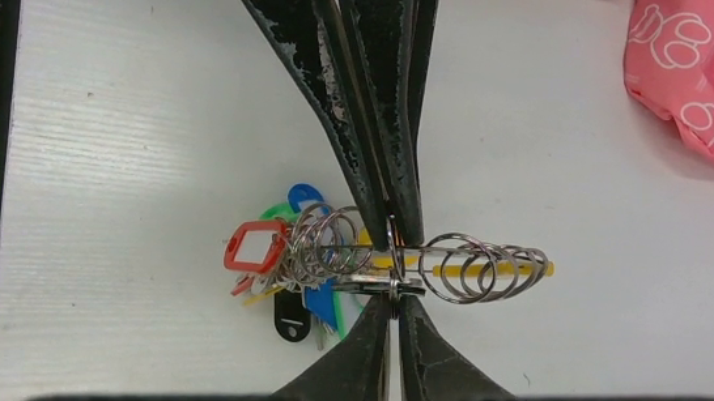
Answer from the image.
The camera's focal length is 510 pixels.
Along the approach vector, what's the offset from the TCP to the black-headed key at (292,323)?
~63 mm
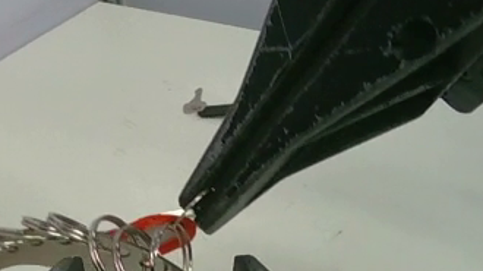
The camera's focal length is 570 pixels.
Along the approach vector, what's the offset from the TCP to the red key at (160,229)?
~14 mm
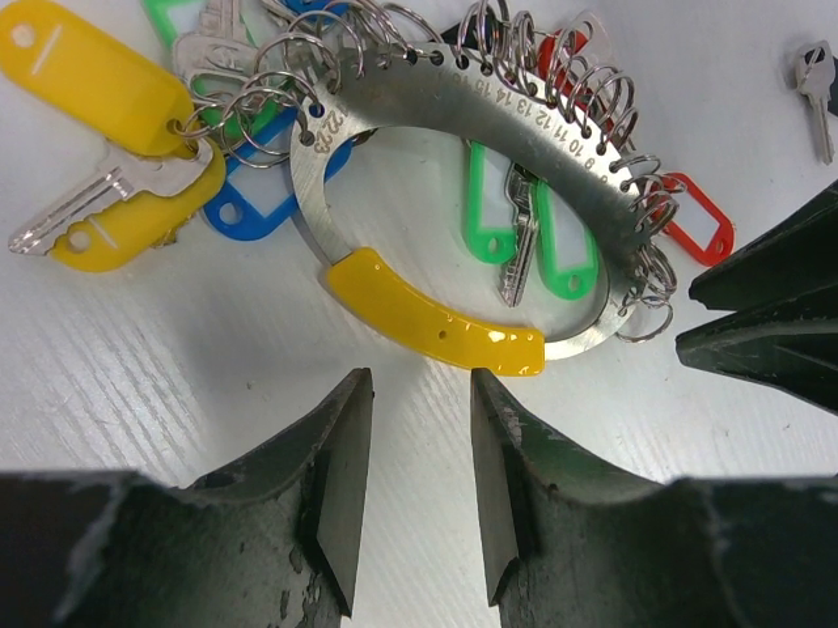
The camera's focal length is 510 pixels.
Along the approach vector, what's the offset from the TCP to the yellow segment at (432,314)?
~23 mm
